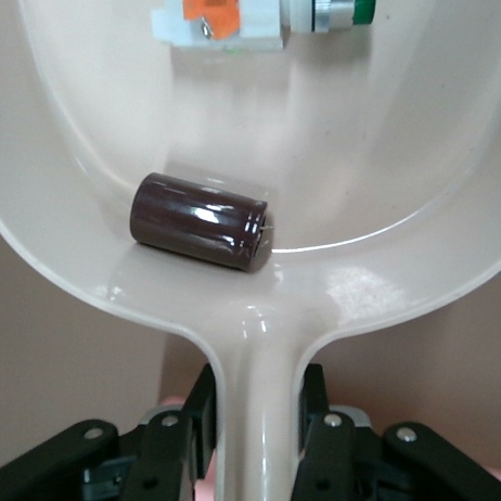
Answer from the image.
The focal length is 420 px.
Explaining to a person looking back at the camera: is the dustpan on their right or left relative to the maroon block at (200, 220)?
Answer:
left
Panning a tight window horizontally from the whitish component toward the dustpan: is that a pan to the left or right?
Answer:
right
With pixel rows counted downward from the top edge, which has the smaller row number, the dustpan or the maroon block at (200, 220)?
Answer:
the dustpan
